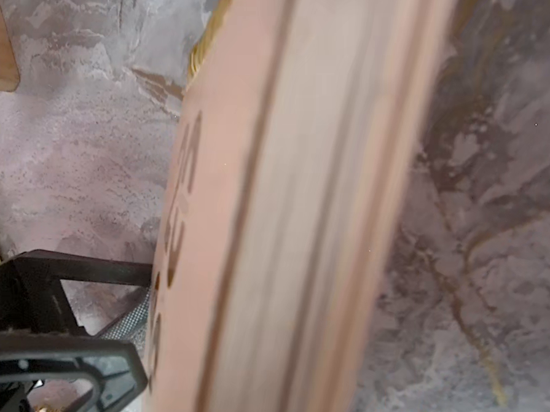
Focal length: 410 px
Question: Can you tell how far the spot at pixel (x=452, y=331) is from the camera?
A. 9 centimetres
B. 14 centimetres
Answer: B. 14 centimetres

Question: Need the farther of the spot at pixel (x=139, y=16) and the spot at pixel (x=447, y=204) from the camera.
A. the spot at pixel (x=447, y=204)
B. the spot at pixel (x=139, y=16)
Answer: B. the spot at pixel (x=139, y=16)

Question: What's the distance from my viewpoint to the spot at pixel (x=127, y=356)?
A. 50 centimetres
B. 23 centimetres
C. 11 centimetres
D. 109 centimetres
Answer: C. 11 centimetres

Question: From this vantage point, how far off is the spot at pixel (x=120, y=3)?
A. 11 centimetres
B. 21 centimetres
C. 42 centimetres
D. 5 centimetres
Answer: B. 21 centimetres

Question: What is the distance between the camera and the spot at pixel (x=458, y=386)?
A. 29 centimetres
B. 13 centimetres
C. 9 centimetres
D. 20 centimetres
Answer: B. 13 centimetres

